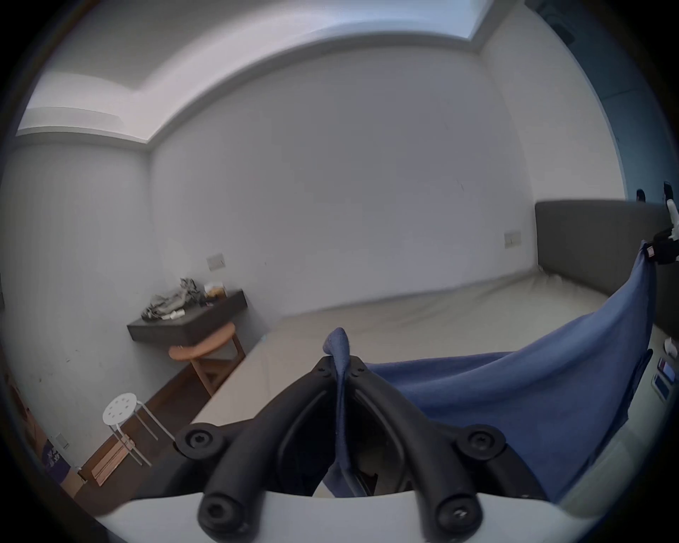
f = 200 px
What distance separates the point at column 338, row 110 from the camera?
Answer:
Seen from the camera, the point at column 338, row 110 lies at a depth of 1024 mm.
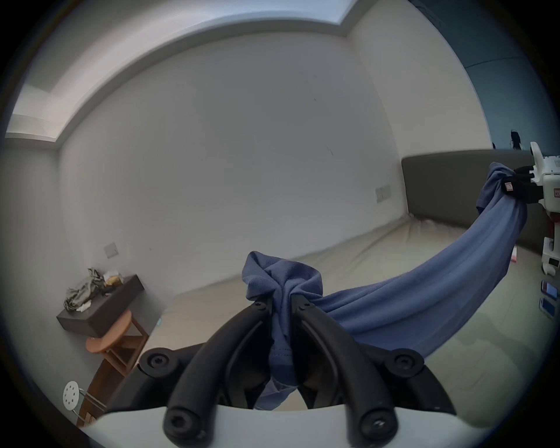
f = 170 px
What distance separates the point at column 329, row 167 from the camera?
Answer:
Seen from the camera, the point at column 329, row 167 lies at a depth of 1017 mm.
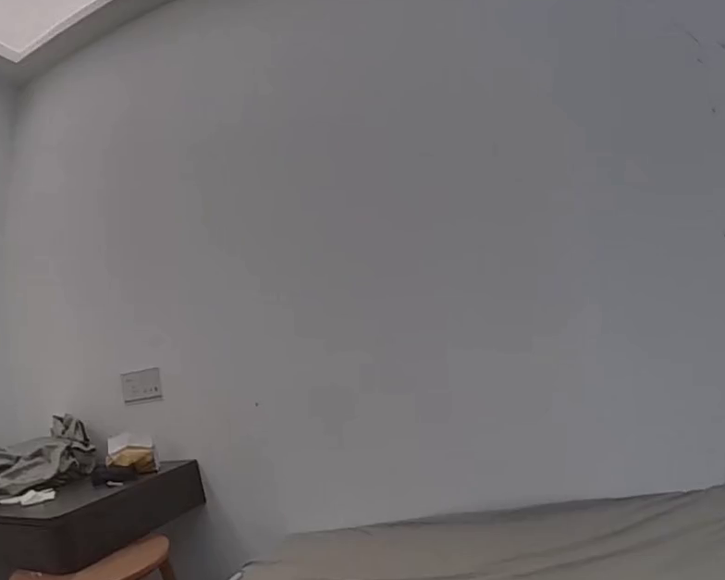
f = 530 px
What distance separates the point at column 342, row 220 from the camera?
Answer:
Seen from the camera, the point at column 342, row 220 lies at a depth of 1468 mm.
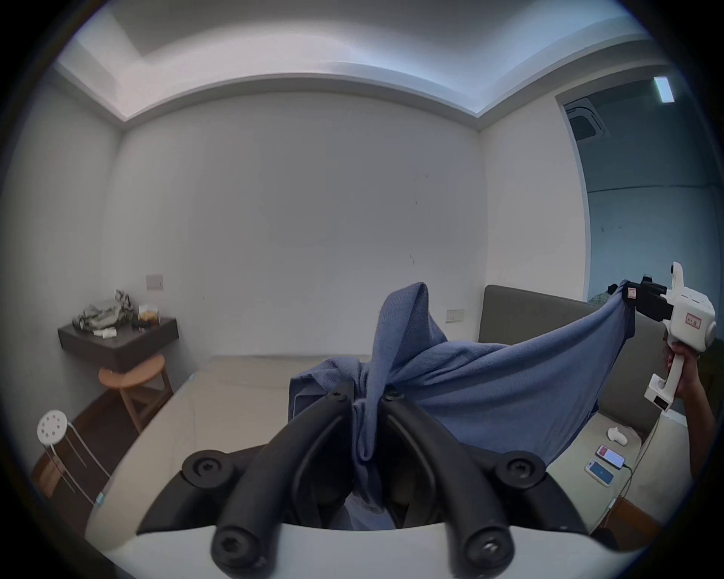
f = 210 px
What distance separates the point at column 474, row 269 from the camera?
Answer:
Seen from the camera, the point at column 474, row 269 lies at a depth of 1514 mm.
